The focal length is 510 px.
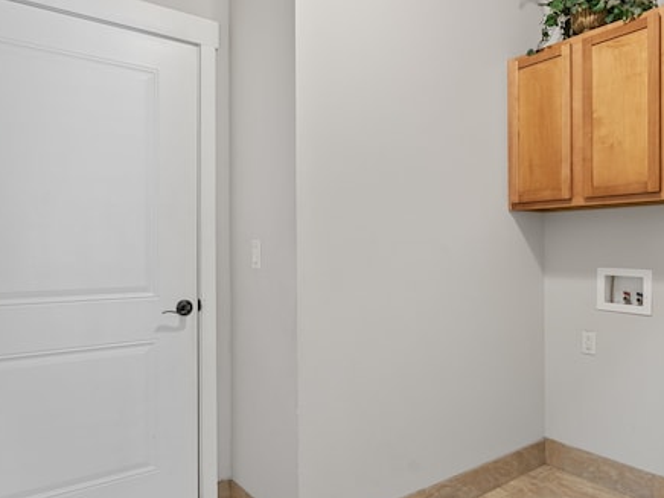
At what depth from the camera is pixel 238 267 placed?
7.52ft

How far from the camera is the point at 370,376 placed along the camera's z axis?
200cm

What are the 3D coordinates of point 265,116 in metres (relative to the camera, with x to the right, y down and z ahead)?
(-0.25, -0.53, 2.05)

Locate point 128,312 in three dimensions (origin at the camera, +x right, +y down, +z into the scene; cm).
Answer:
(-80, 25, 214)

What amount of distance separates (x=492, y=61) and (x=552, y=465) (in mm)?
2106

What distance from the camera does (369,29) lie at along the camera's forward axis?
1.98 metres

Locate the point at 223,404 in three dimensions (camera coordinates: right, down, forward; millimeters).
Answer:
(-475, 693, 2345)

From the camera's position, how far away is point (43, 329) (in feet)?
6.55

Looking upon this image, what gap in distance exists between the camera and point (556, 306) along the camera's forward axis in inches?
102

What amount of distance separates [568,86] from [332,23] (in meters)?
1.07

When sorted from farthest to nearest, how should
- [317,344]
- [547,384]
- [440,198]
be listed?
[547,384] → [440,198] → [317,344]

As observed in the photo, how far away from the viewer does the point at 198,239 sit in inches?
89.6

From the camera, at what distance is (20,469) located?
1958 millimetres

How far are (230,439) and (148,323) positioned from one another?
25.7 inches

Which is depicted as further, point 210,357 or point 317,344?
point 210,357

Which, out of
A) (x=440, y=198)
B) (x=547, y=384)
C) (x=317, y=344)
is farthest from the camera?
(x=547, y=384)

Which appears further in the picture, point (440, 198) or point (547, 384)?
point (547, 384)

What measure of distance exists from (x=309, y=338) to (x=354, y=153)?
72 centimetres

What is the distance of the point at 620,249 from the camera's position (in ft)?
7.50

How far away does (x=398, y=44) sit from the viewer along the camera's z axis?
6.75 ft

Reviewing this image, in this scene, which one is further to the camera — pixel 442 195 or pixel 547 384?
pixel 547 384

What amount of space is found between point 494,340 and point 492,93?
1.21m

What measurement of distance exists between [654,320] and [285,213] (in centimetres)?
172
